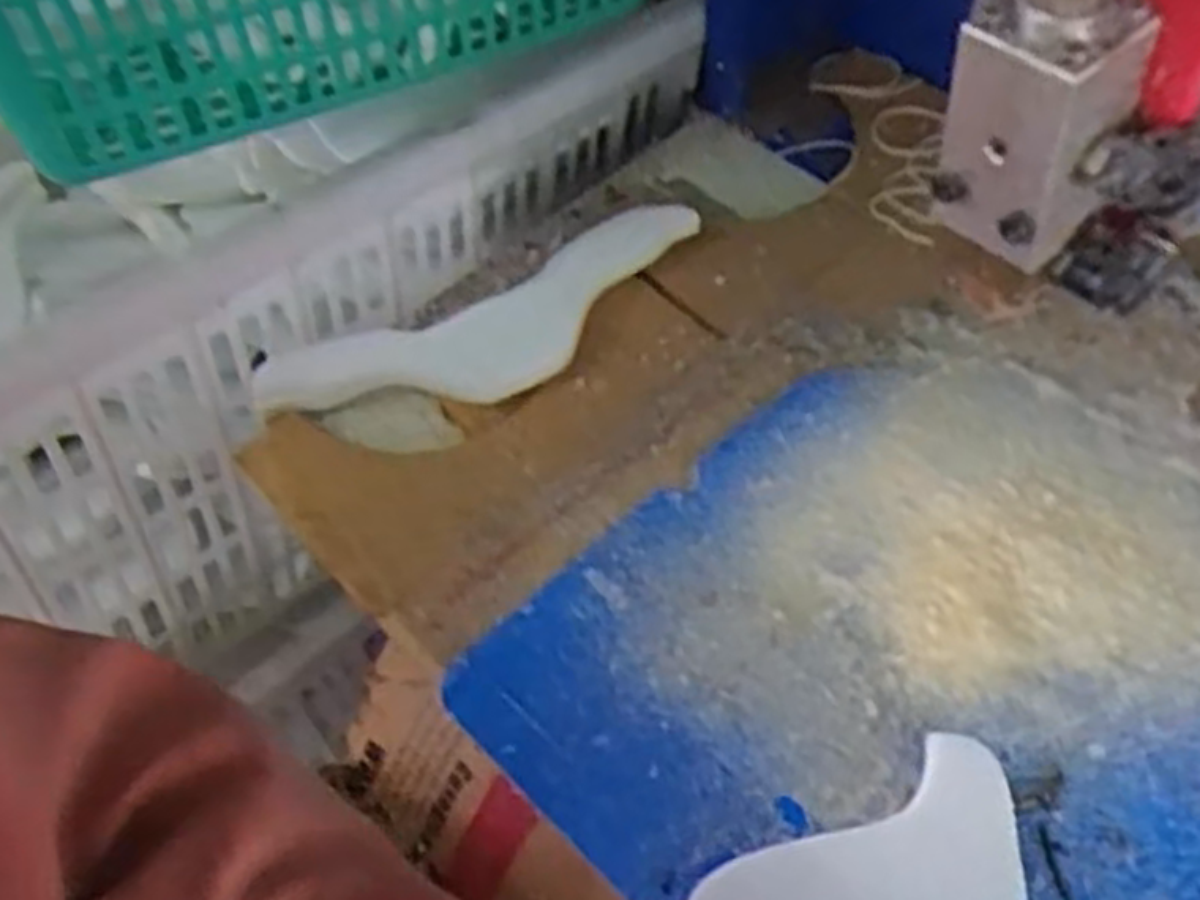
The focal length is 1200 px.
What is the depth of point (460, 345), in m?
0.649
